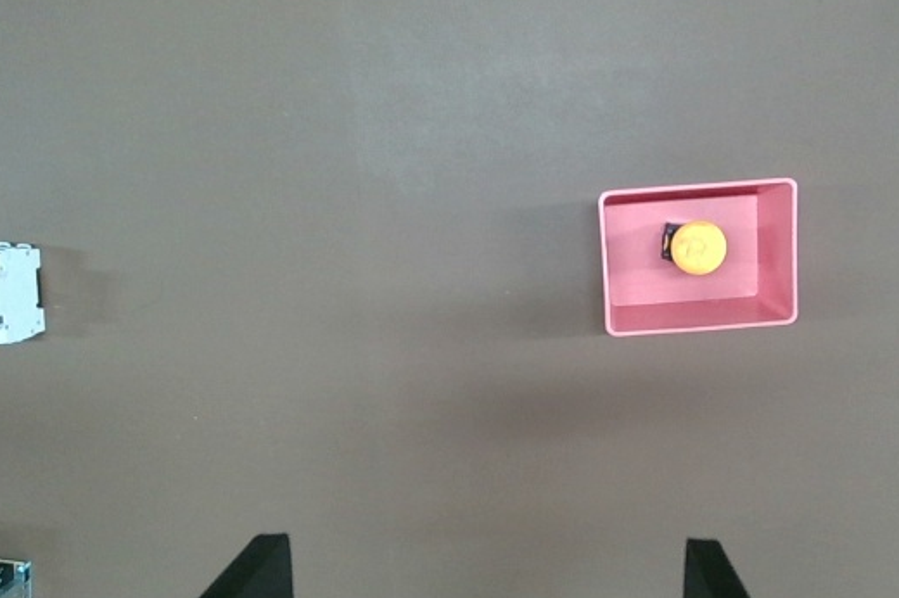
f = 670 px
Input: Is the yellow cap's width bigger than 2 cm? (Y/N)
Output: Y.
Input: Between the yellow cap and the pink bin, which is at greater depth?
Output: The pink bin.
